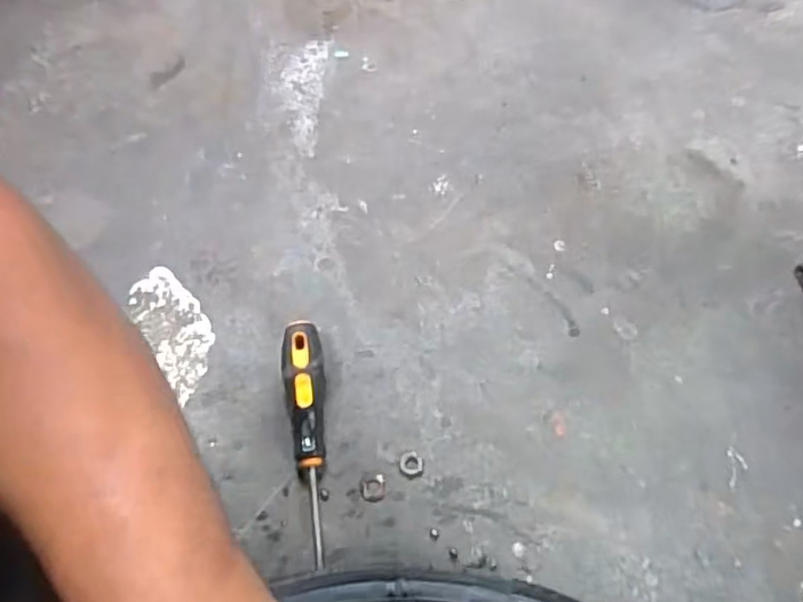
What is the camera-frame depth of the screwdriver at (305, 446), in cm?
49.2
